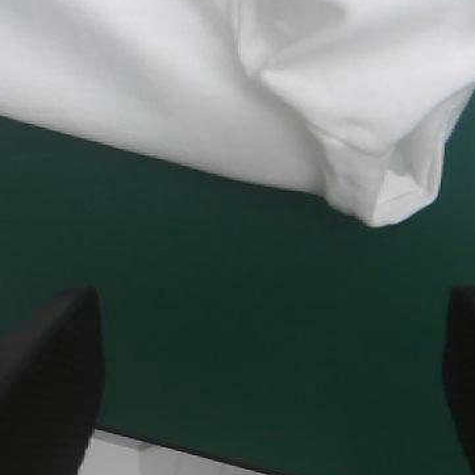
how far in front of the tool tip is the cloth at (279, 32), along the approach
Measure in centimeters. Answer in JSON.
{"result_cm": 4.1}

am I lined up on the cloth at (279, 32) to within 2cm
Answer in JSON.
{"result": false}

